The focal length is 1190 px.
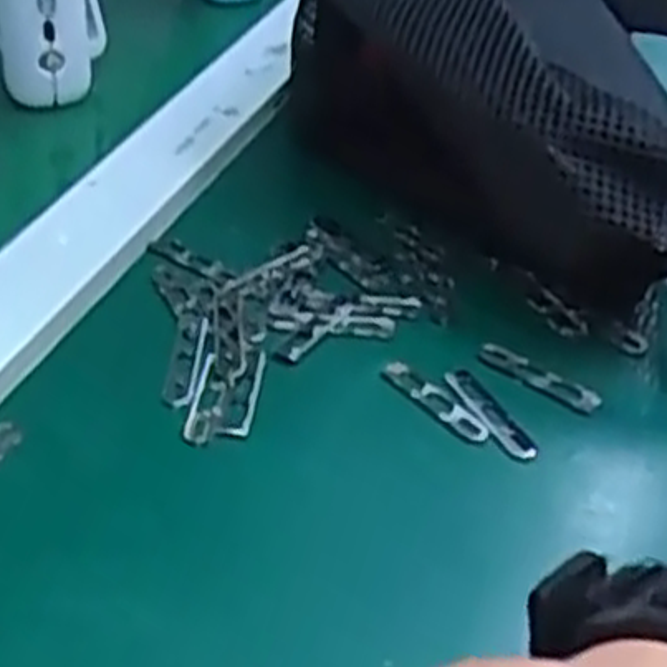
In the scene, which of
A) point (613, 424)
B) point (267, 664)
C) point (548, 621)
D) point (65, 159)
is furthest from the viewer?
point (65, 159)

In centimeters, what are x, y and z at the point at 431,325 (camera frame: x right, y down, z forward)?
(3.4, -0.3, 41.3)

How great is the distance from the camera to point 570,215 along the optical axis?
397mm

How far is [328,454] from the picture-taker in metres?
0.360

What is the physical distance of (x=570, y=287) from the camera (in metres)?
0.417

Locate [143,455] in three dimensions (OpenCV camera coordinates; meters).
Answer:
(-0.058, 0.037, 0.357)

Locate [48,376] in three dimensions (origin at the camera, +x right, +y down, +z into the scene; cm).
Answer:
(-9.3, 1.4, 38.2)

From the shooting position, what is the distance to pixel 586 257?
0.404 metres

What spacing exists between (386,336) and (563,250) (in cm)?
6.7

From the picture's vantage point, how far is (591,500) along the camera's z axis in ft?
1.147

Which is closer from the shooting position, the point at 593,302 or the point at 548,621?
the point at 548,621

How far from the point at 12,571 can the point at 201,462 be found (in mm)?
65

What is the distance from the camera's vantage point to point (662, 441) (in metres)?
0.379

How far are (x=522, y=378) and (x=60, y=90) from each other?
0.265 meters

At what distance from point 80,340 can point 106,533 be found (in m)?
0.090

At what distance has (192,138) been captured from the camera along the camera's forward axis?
1.671ft

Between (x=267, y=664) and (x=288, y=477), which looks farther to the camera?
(x=288, y=477)

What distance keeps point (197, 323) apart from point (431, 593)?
134mm

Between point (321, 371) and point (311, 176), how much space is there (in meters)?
0.130

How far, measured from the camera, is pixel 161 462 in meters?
0.355

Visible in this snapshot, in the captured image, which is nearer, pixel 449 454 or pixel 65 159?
pixel 449 454

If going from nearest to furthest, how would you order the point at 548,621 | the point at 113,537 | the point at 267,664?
the point at 548,621 < the point at 267,664 < the point at 113,537

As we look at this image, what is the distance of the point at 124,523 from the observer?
1.105 ft
